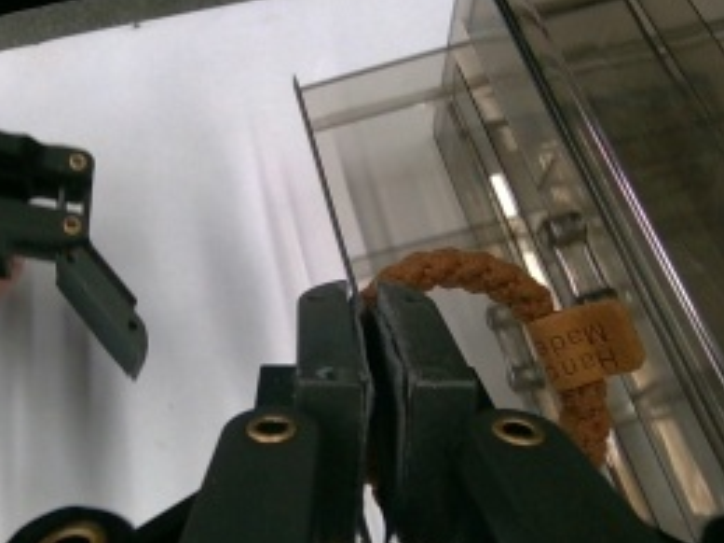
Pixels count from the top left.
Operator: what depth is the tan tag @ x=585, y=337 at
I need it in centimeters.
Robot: 8.9 cm.
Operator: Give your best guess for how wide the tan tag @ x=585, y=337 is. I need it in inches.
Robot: 0.5 in.
